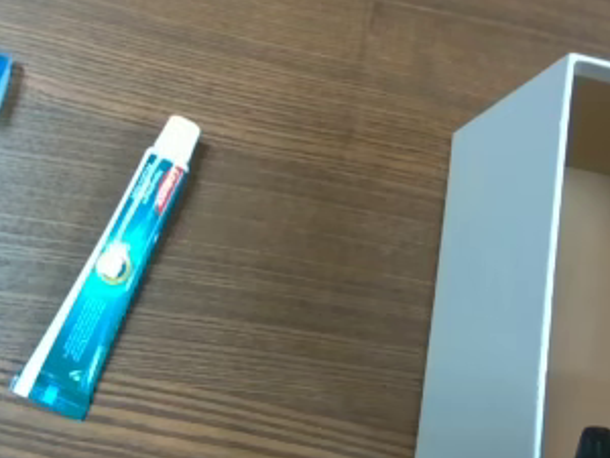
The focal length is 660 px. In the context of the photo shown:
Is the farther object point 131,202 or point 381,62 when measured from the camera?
point 381,62

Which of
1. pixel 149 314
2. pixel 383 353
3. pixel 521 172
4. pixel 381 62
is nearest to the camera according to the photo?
pixel 521 172

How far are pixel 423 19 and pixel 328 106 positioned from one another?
0.078 m

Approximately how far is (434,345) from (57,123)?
211 mm

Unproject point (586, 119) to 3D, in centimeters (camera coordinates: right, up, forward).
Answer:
(12.7, 5.0, 30.7)

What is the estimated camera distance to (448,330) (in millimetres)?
313

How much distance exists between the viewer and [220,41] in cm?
33.8

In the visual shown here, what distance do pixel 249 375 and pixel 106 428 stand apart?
2.70 inches

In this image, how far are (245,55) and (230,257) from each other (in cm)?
10.5

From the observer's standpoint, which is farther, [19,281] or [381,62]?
[381,62]

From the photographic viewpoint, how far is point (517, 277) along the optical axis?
0.261 m

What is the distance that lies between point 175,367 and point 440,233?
14.9 cm

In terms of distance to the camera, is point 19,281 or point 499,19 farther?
point 499,19

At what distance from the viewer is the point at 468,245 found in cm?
31.1

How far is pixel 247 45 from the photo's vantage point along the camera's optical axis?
341 mm

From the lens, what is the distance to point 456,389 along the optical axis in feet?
0.964

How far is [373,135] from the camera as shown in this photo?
0.348 metres

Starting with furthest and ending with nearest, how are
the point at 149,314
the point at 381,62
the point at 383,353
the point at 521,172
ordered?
the point at 381,62 → the point at 383,353 → the point at 149,314 → the point at 521,172

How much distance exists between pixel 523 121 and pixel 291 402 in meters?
0.163

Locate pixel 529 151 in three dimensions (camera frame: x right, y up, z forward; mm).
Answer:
(90, 31, 273)

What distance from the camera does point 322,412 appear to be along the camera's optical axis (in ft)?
1.033

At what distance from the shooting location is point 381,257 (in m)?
0.336

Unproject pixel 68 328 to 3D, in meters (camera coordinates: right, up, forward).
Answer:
(-0.105, -0.044, 0.284)
